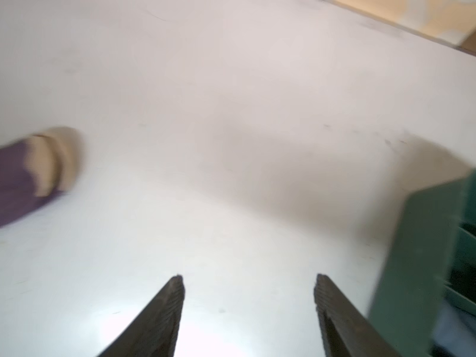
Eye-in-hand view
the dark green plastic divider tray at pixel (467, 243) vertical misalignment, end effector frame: down by 8 centimeters
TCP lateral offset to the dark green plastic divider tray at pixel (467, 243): right by 25 centimeters
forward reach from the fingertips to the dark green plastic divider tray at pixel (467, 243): 10 centimeters
